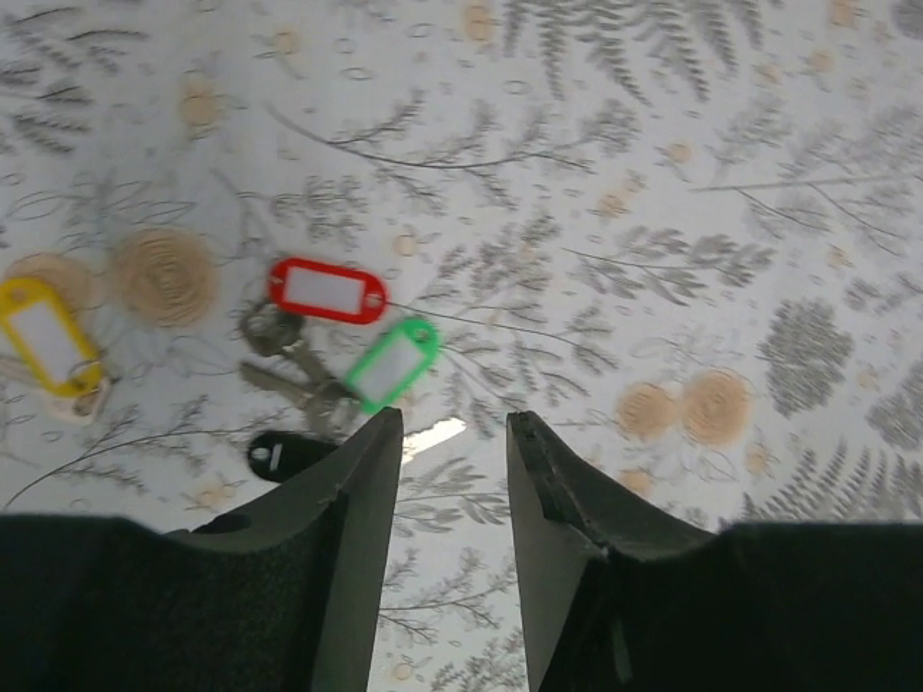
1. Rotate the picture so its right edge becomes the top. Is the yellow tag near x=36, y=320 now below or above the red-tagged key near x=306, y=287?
below
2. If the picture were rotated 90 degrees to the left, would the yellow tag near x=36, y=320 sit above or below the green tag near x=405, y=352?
below
